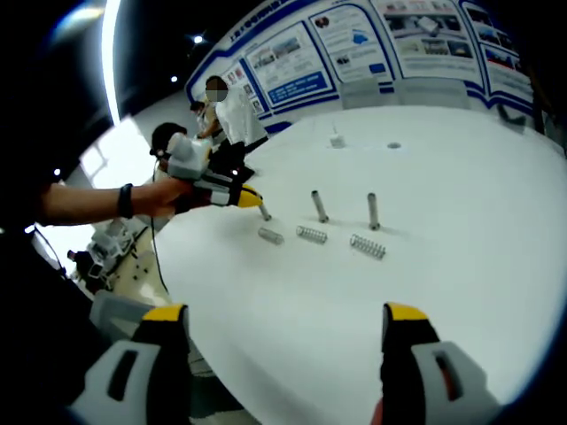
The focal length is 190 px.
Quick one: depth of the point at (409, 263), in inches? Digits only.
7.3
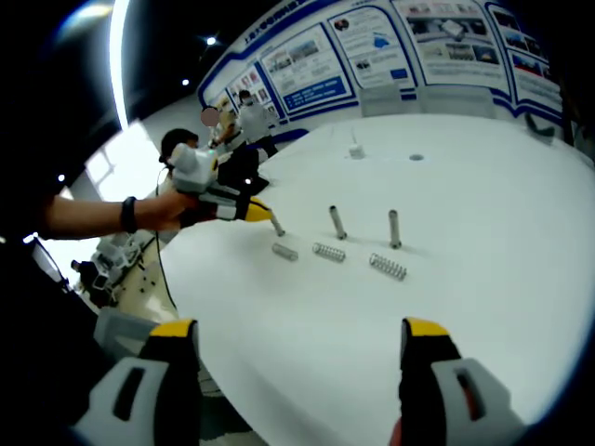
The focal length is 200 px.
Quick one: depth of the point at (410, 152), in inches? Digits only.
17.0
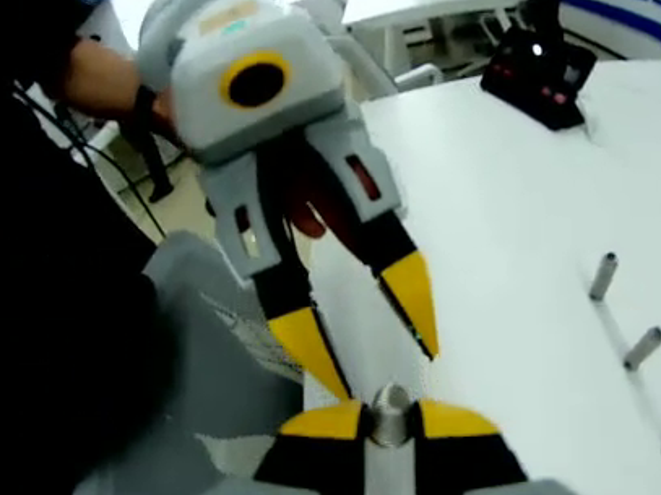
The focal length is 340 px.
Quick one: depth of the point at (406, 68), in inches? Digits only.
81.9
